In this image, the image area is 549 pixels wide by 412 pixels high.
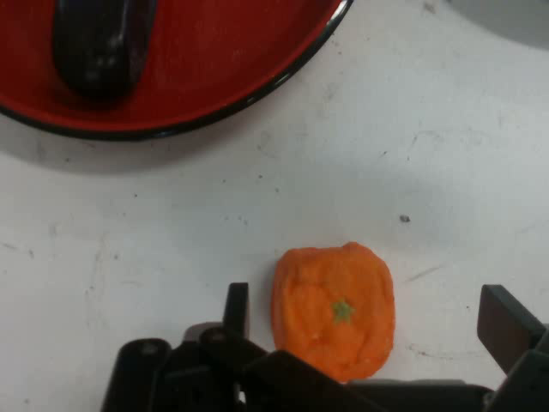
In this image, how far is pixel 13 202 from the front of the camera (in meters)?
0.272

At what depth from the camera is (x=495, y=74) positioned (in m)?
0.263

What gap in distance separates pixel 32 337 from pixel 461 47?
0.262 meters

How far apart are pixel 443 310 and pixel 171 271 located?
135mm

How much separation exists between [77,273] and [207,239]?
0.224 ft

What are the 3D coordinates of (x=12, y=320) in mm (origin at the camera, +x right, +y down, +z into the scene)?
(-133, 59, 266)

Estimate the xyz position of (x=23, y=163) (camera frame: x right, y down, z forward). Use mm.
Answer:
(-132, -22, 274)

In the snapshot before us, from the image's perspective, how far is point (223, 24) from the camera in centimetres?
27.3

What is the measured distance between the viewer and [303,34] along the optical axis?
0.245 metres

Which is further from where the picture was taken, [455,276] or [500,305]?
[455,276]

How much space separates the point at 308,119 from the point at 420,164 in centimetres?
6.1

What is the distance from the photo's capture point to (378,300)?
0.702 ft

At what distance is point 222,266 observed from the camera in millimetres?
261

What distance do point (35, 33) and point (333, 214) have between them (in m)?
0.184

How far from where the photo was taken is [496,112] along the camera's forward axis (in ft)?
0.856

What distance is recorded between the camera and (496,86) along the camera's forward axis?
0.262 metres

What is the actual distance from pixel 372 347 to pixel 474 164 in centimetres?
10.9

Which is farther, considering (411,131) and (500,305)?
(411,131)

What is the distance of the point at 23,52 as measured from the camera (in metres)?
0.275

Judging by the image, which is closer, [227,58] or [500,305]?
[500,305]

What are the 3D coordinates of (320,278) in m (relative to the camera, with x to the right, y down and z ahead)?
(0.019, 0.030, 0.216)
